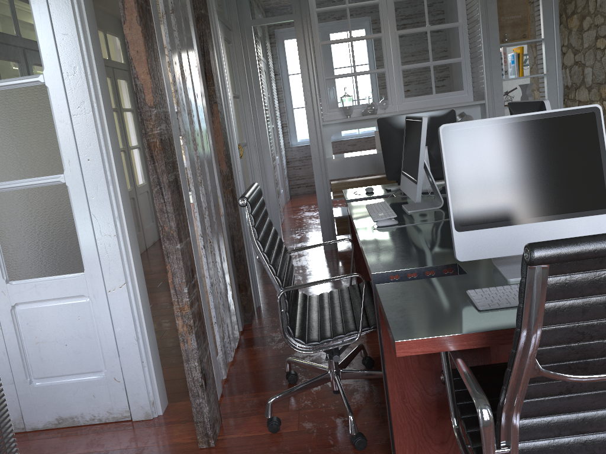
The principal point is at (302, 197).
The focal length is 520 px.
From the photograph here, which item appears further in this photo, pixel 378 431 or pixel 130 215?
pixel 130 215

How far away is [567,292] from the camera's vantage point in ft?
3.21

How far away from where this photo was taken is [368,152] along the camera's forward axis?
5.06m

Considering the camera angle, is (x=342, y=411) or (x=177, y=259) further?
(x=342, y=411)

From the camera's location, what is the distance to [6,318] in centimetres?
239

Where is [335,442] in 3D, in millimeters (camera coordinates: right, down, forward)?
(129, 980, 2097)

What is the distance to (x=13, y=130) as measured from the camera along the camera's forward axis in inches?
89.2

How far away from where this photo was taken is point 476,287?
1549 millimetres

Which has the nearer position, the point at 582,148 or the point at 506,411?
the point at 506,411

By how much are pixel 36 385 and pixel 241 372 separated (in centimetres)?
98

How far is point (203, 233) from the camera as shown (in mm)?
2613

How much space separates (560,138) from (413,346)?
0.79 m

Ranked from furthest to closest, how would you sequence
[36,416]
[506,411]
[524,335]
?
[36,416] → [506,411] → [524,335]

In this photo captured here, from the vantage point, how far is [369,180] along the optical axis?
4899 mm

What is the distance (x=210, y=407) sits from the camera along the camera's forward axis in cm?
218

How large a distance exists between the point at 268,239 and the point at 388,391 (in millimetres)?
801

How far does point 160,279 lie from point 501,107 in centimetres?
346

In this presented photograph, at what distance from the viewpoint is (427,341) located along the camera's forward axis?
1.27 meters

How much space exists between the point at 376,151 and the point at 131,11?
3393 mm

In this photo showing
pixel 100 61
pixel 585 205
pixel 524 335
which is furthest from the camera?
pixel 100 61

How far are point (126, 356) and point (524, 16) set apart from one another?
4.36m

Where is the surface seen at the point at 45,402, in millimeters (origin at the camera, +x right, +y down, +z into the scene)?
(-1205, 962, 2456)

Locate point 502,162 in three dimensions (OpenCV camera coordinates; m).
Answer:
(0.60, -0.10, 1.57)
